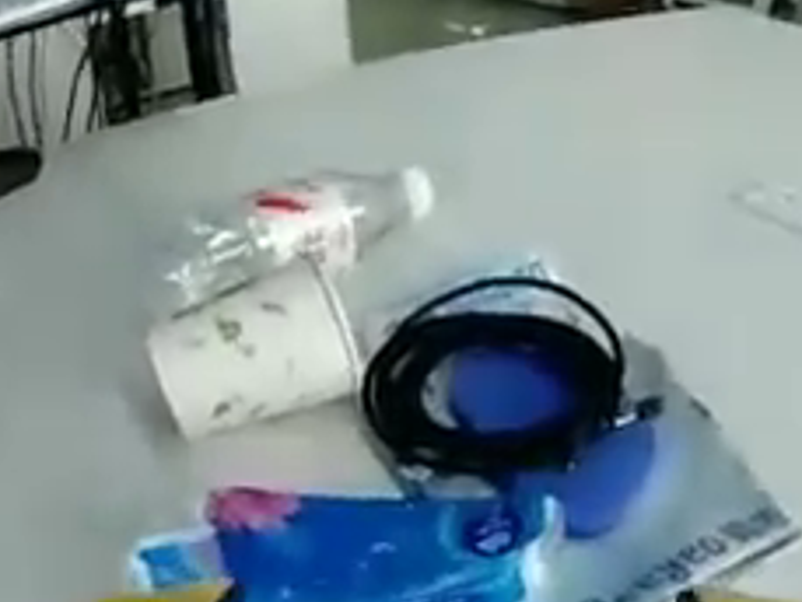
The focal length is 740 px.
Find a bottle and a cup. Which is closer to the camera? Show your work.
Bottle: pixel (323, 218), depth ≈ 39.8 cm
Cup: pixel (267, 351), depth ≈ 29.6 cm
Compare the depths: 29.6 < 39.8
Closer to the camera: cup
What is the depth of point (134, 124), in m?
0.674
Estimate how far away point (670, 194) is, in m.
0.517
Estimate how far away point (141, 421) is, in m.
0.327
